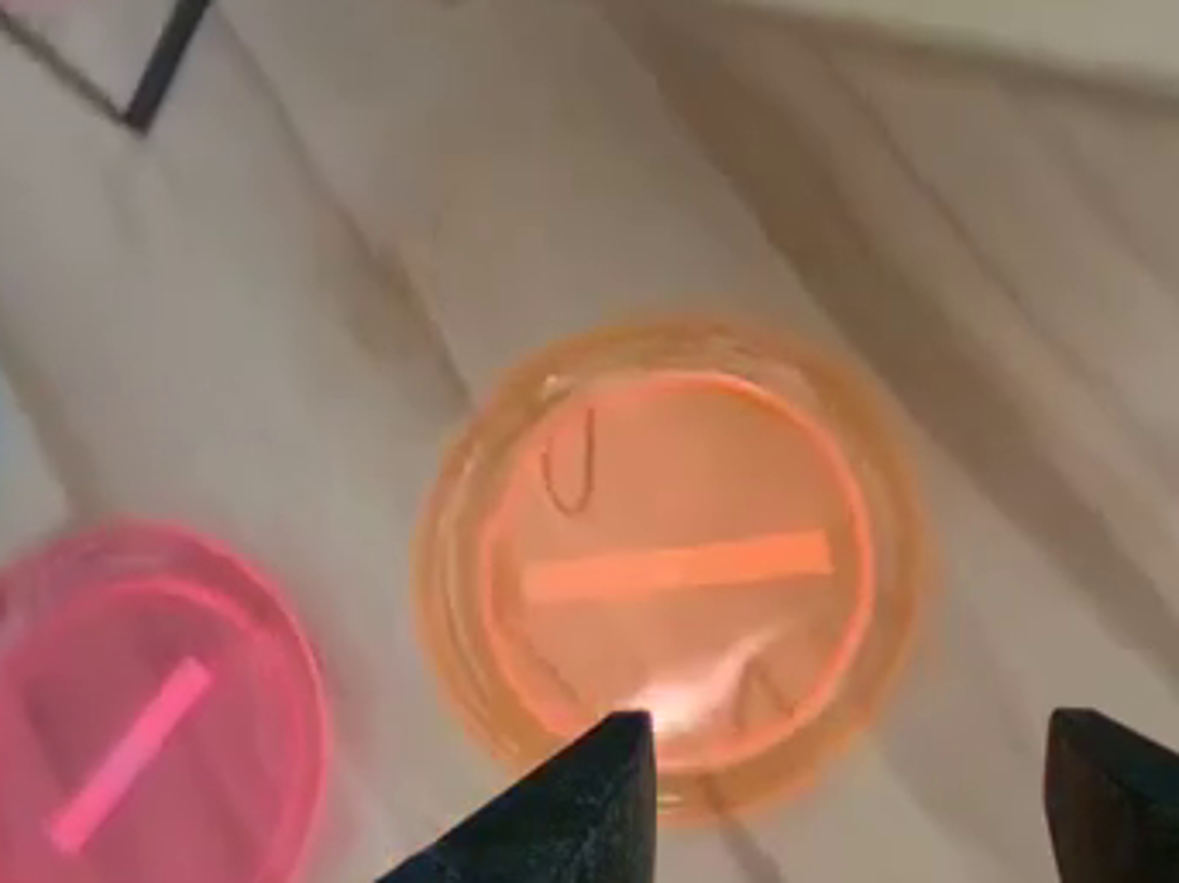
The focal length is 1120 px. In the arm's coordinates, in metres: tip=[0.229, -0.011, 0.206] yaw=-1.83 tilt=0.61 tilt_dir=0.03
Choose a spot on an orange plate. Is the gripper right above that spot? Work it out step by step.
Orange plate: at (671, 572)
Going straight down, the gripper lands at: (941, 786)
Offset right in the picture ≈ -0.080 m
Offset up in the picture ≈ 0.066 m
Picture right, in the arm's axes = (cos(yaw), sin(yaw)) = (cos(-1.83), sin(-1.83)) = (-0.256, -0.967)
Picture up, in the arm's axes = (-sin(yaw), cos(yaw)) = (0.967, -0.256)
Move = offset right * picture right + offset up * picture up = -0.080 * (-0.256, -0.967) + 0.066 * (0.967, -0.256) = (0.084, 0.060) m
Target = tip + move = (0.229, -0.011) + (0.084, 0.060) = (0.313, 0.049) m
Length of the move = sqrt(0.084^2 + 0.060^2) = 0.103 m
Lined up (within 0.02 m)? 0.103 >= 0.02, so no
